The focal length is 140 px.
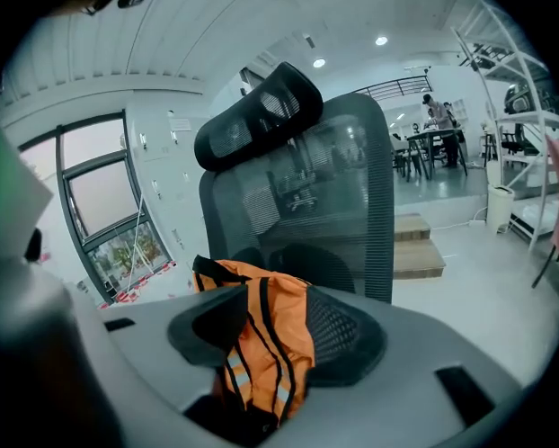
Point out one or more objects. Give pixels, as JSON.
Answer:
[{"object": "mesh backrest", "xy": [350, 201]}, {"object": "bag", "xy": [260, 344]}]

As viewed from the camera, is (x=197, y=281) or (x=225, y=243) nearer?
(x=197, y=281)

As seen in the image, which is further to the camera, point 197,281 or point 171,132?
point 171,132

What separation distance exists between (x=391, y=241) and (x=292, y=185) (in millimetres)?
203

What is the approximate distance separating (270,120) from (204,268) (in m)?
0.309

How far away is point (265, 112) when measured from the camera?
0.237 m

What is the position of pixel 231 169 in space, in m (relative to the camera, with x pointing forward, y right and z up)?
(0.351, -0.133, 0.151)

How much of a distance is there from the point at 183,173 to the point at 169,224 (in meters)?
0.482

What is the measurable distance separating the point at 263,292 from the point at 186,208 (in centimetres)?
123.6

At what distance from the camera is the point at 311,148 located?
24.2cm

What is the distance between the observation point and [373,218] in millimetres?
200

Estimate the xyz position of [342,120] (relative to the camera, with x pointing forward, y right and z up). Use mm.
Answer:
(202, 117, 190)

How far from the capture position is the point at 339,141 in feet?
0.705

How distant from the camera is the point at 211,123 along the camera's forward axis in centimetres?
31.1

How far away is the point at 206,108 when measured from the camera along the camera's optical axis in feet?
5.360

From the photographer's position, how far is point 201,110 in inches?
62.01

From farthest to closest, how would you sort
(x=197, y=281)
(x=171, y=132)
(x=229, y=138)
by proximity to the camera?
(x=171, y=132), (x=229, y=138), (x=197, y=281)

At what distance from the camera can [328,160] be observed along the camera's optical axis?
23.0 cm
